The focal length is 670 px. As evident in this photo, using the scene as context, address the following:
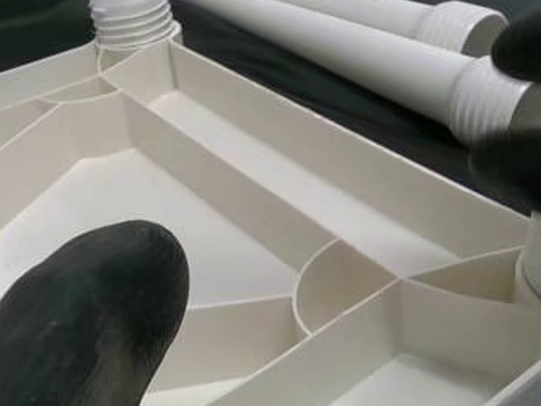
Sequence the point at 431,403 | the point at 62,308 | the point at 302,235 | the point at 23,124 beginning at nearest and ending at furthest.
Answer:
the point at 62,308, the point at 431,403, the point at 302,235, the point at 23,124

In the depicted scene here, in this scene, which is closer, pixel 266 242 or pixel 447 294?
pixel 447 294

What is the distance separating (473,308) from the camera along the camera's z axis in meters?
0.209

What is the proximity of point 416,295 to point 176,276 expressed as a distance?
13.6cm

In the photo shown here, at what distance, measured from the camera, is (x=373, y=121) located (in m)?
0.370

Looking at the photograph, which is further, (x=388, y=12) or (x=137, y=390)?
(x=388, y=12)

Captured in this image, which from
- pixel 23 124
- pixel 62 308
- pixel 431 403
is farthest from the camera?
pixel 23 124

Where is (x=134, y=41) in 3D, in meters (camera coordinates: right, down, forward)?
(-0.084, -0.101, 0.420)

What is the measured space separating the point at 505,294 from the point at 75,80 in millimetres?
291

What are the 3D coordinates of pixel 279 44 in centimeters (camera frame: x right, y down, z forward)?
(0.7, -11.1, 46.4)

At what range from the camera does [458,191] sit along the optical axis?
0.253 m

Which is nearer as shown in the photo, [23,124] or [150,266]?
[150,266]

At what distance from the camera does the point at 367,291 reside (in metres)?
0.234

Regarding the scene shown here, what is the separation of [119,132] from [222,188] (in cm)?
9.3

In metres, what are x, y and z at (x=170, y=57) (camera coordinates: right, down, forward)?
(-0.062, -0.091, 0.421)

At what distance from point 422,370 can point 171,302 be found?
5.29 inches

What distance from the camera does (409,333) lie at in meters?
0.218

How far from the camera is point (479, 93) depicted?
0.322m

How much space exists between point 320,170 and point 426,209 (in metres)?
0.069

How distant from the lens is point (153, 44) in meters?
0.418

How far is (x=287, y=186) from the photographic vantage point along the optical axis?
1.049ft

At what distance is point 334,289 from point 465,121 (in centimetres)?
13.4

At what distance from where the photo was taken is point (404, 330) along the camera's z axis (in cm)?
21.8
